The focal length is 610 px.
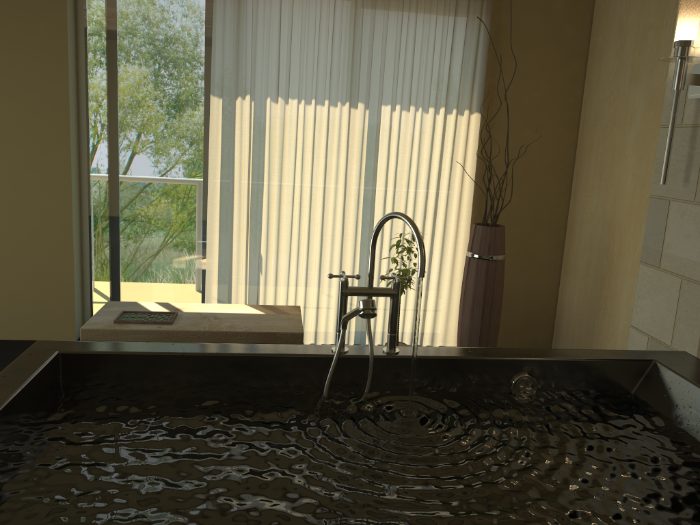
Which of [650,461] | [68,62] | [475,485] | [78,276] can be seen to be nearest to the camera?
[475,485]

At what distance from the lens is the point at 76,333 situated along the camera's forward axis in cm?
400

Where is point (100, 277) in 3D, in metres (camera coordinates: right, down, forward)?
(-1.68, 0.16, 4.09)

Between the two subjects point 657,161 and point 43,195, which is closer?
point 657,161

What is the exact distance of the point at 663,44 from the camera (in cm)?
322

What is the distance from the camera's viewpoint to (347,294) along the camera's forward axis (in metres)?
1.87

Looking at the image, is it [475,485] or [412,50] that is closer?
[475,485]

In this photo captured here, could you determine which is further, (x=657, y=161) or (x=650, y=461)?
(x=657, y=161)

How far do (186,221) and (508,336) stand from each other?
7.85ft

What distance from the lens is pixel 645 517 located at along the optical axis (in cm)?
132

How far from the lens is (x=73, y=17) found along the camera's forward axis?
146 inches

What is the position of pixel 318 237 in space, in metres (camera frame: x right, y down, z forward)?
(-0.21, -0.10, 4.01)

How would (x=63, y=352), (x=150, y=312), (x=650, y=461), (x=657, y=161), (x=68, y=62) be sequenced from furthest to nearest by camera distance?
(x=68, y=62) → (x=150, y=312) → (x=657, y=161) → (x=63, y=352) → (x=650, y=461)

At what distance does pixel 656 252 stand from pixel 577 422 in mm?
1275

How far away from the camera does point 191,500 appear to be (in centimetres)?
128

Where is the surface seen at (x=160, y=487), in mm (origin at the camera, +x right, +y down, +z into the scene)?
(-412, 510, 1321)

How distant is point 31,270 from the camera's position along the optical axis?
12.7 feet

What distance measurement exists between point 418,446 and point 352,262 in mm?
2528

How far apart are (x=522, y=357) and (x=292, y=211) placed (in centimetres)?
228

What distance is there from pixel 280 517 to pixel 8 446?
70cm

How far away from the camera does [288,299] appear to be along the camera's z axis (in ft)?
13.3

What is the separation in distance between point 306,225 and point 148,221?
1065 mm

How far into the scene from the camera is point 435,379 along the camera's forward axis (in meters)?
1.92
